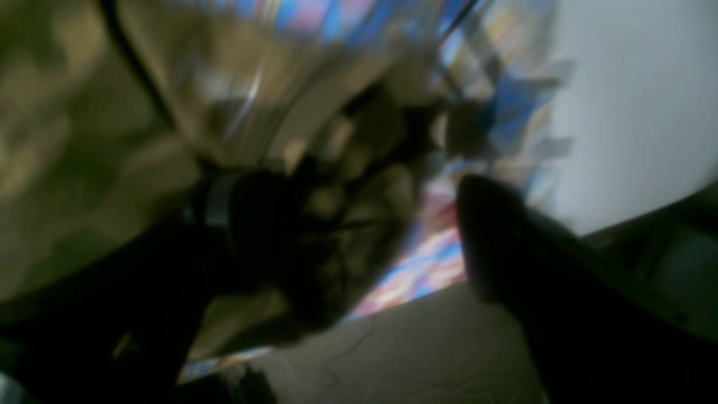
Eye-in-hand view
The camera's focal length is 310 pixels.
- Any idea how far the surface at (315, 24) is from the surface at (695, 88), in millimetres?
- Approximately 221 millimetres.
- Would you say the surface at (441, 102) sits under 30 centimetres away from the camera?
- Yes.
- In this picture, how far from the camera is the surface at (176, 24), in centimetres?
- Approximately 9.8 centimetres.
